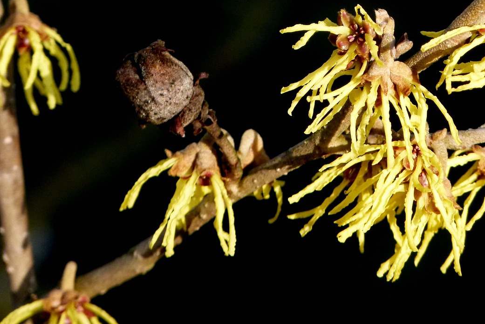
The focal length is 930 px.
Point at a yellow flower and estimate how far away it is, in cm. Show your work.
Location: (388, 200)
Endpoints: (291, 196), (457, 214)
Apparent size = sqrt((457 - 291)^2 + (214 - 196)^2) = 167 px
Real size ≈ 2.6 cm
Distance from the camera = focal length * real size / apparent size = 930 * 2.6 / 167 = 14.5 cm
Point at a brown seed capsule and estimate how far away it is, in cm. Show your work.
Location: (155, 83)
Endpoints: (136, 51), (175, 115)
Apparent size = sqrt((175 - 136)^2 + (115 - 51)^2) = 75 px
Real size ≈ 1.1 cm
Distance from the camera = focal length * real size / apparent size = 930 * 1.1 / 75 = 13.6 cm
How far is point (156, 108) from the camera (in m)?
0.135
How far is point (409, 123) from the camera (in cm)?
13.7
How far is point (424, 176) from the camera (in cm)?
14.5
